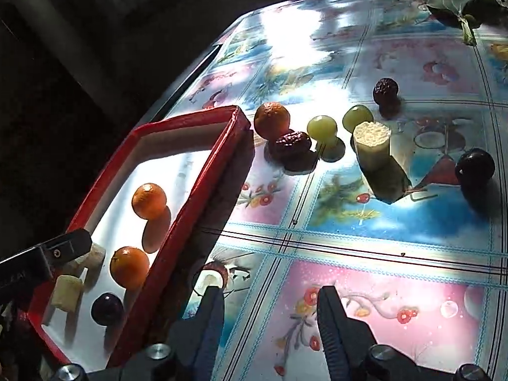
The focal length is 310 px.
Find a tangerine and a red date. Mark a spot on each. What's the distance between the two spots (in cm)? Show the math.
Tangerine: at (272, 119), depth ≈ 26.4 cm
Red date: at (292, 144), depth ≈ 24.6 cm
Gap across the image ≈ 3.2 cm
Depth gap = 26.4 - 24.6 = 1.8 cm
Total distance = √(gap across the image² + depth gap²) = √(3.2² + 1.8²) = 3.7 cm
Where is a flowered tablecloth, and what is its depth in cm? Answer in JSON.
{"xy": [397, 314], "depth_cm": 15.1}
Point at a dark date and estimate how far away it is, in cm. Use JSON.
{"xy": [385, 89], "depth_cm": 23.3}
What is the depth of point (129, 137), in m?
0.396
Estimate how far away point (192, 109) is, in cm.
42.2
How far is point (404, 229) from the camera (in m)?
0.178
